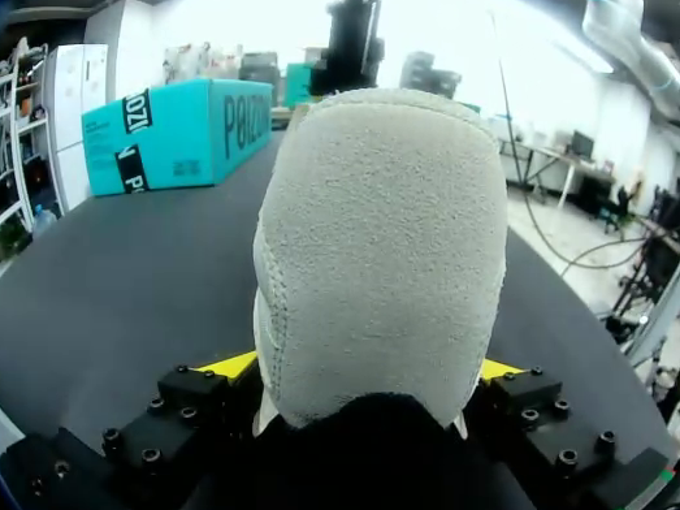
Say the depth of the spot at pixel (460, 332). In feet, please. 0.2
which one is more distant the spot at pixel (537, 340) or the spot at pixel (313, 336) spot at pixel (537, 340)
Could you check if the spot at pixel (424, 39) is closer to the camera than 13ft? Yes
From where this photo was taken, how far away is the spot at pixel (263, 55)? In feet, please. 6.9
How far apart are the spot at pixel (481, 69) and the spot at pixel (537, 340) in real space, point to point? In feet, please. 11.3
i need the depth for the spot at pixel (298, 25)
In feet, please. 7.3
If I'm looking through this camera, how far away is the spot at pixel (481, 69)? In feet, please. 7.7
